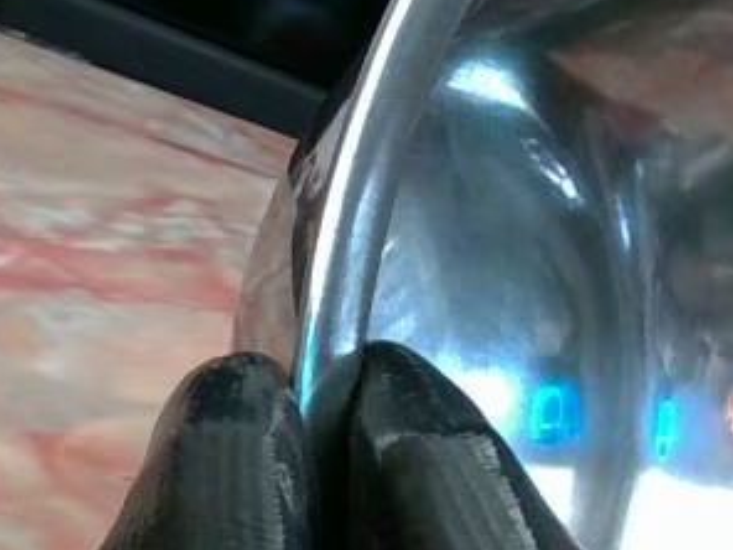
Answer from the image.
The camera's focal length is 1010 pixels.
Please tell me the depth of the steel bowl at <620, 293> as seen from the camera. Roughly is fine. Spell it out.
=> twenty centimetres
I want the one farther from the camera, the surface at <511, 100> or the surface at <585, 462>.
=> the surface at <585, 462>
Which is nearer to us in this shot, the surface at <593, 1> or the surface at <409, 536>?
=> the surface at <409, 536>
